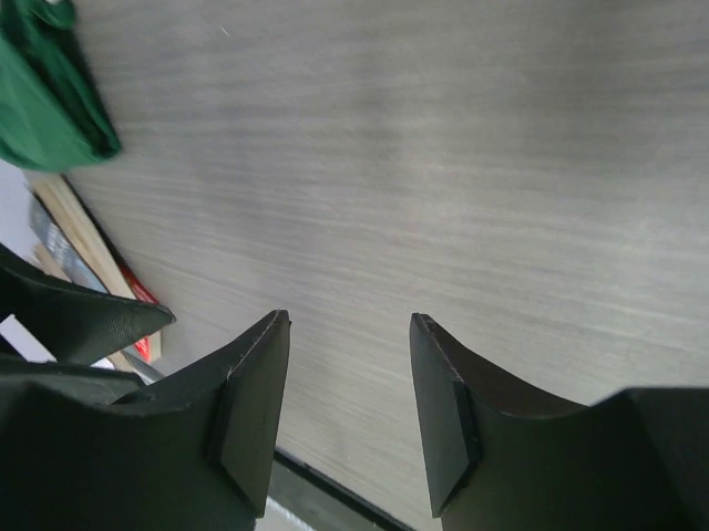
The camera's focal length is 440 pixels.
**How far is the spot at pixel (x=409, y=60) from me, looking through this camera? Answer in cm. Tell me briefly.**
Approximately 20 cm.

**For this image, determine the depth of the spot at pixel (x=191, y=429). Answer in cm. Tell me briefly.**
Somewhere near 6 cm.

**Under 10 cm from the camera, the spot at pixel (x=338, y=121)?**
No

